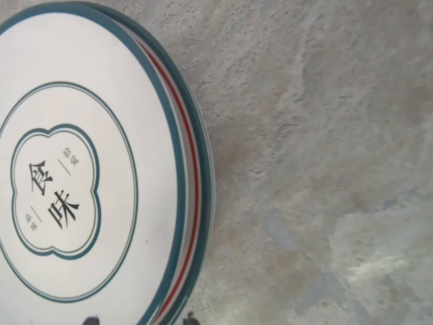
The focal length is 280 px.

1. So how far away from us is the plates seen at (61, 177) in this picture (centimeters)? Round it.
Approx. 14cm.
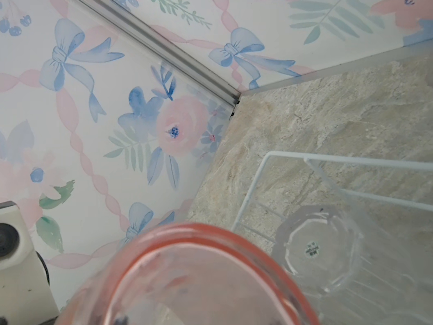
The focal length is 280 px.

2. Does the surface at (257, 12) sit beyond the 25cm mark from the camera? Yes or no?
Yes.
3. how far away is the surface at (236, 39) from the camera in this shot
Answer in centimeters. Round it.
Approx. 53cm.
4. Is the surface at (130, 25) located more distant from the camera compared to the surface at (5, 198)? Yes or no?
Yes.
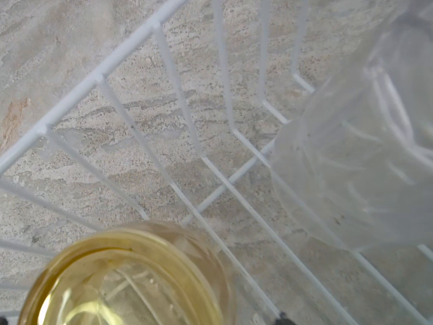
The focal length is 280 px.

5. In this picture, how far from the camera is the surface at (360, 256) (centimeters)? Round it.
Approx. 19cm.
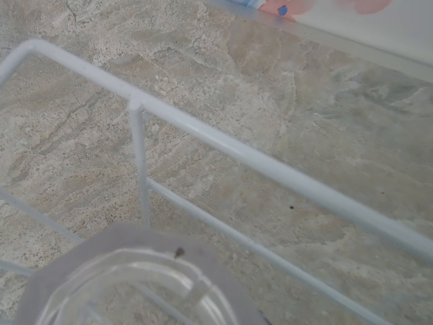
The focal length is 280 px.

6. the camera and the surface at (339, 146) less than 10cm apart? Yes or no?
No.
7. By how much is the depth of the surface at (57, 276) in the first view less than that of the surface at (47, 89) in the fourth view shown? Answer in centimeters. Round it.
8cm.
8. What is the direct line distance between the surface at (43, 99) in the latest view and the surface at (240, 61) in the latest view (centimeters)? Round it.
Approx. 17cm.
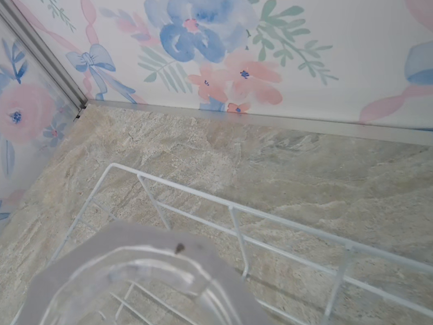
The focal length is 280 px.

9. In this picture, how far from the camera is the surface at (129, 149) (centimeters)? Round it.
Approx. 49cm.
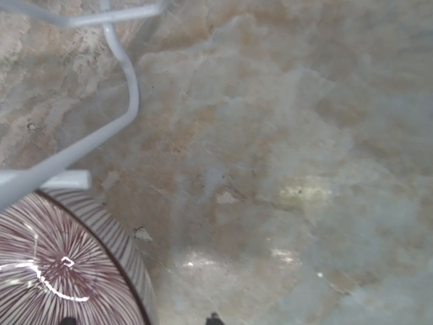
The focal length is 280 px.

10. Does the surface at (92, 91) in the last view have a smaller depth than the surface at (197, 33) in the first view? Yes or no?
Yes.
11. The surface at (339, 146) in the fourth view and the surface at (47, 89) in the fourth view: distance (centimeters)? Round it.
Approx. 23cm.
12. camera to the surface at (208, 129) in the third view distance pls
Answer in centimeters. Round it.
Approx. 21cm.
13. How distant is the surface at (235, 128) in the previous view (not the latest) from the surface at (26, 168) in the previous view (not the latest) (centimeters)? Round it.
Approx. 50cm.
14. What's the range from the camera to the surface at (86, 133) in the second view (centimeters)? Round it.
Approx. 56cm.
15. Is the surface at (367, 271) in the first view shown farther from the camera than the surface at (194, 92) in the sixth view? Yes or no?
Yes.
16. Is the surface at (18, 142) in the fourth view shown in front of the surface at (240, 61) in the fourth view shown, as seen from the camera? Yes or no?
Yes.
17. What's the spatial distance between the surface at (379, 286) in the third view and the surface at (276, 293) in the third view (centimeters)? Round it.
Approx. 6cm.
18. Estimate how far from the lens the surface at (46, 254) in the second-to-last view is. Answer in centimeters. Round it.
Approx. 41cm.
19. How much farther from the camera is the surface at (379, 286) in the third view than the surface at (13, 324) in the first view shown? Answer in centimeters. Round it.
5cm.
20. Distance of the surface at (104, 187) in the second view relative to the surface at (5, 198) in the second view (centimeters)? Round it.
Approx. 21cm.
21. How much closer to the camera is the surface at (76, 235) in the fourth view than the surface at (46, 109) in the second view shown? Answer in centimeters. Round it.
35cm.
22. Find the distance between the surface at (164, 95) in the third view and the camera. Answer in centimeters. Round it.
Approx. 22cm.
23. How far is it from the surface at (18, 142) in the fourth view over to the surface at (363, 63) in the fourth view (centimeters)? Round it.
Approx. 28cm.
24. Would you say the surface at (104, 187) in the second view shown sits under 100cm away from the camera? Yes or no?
Yes.
